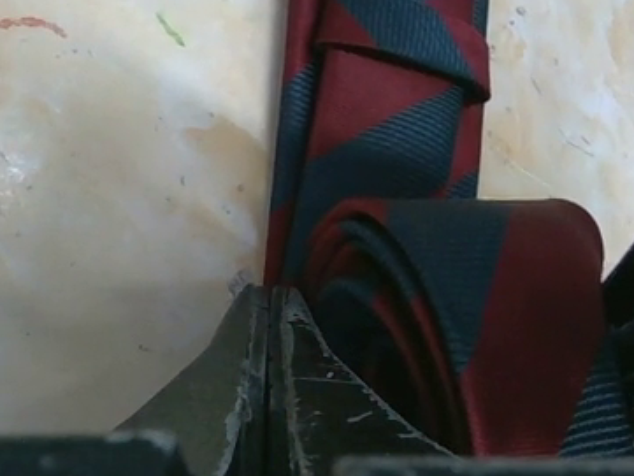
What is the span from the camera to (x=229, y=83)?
0.16 meters

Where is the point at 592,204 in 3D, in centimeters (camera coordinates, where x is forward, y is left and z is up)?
(22.4, -7.9, 1.0)

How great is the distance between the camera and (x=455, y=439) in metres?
0.11

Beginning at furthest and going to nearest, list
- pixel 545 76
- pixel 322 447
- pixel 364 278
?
pixel 545 76
pixel 364 278
pixel 322 447

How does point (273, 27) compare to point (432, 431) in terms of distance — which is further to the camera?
point (273, 27)

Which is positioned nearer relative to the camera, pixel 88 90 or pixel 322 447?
pixel 322 447

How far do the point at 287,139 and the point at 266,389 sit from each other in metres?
0.08

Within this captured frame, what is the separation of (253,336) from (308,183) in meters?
0.05

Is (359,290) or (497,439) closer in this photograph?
(497,439)

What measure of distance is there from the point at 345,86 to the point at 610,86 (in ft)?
0.37

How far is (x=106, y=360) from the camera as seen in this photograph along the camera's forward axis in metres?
0.14

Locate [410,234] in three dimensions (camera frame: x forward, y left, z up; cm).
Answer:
(12.6, -1.5, 0.1)

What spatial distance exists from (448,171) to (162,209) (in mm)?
66

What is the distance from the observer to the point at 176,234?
0.15m

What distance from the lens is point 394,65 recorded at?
0.554 ft

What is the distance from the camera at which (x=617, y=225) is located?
0.751ft

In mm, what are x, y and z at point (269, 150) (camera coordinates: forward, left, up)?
(164, 11, 19)

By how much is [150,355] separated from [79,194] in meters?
0.03

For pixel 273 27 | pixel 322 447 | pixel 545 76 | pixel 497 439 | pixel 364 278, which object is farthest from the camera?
pixel 545 76

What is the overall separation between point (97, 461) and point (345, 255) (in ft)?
0.35

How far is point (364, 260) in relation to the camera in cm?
13.4

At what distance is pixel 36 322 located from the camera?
0.13 m

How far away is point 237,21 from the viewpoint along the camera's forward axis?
0.16 m
